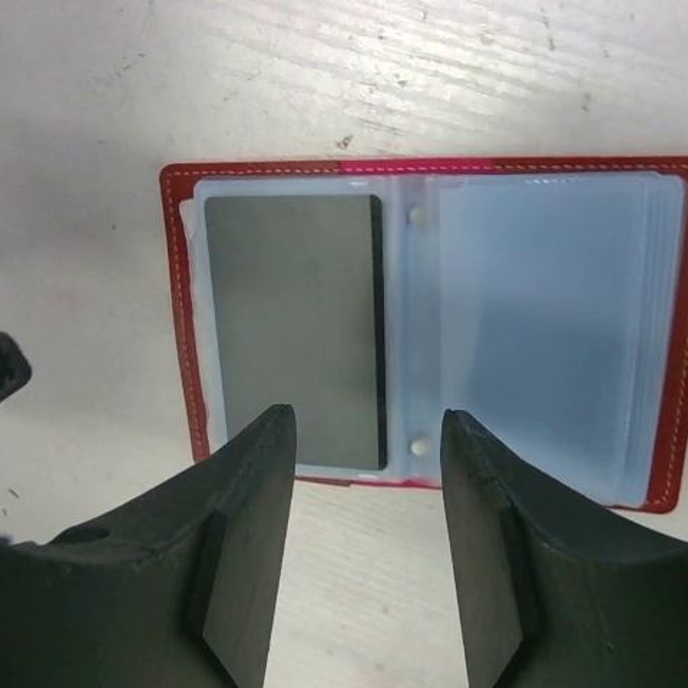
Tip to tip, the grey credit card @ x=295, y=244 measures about 8.3 centimeters.
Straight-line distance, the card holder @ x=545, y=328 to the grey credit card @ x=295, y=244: 7.7 centimeters.
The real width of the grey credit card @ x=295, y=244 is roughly 5.3 centimeters.
